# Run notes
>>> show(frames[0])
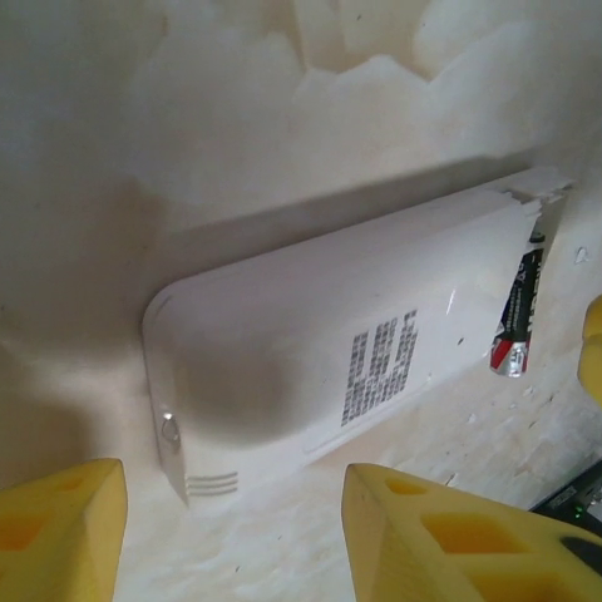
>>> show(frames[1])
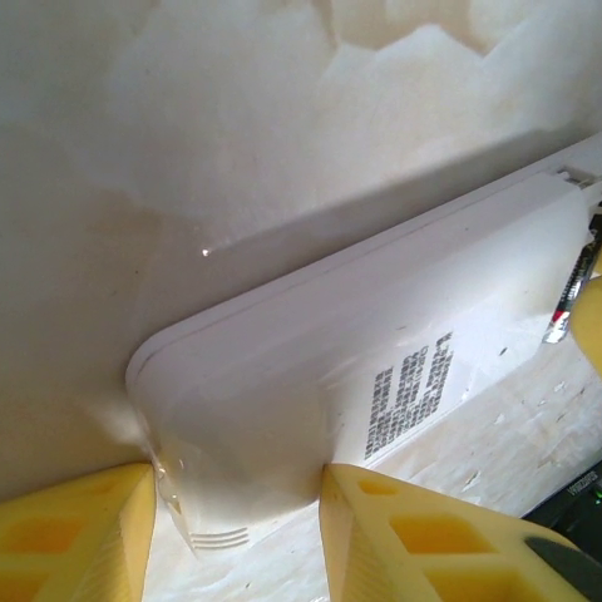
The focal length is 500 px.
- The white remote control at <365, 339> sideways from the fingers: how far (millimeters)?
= 20 to the right
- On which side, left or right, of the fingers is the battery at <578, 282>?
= right
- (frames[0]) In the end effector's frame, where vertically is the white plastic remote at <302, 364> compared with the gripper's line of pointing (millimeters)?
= 21 up
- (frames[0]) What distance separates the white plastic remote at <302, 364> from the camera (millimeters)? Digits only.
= 93
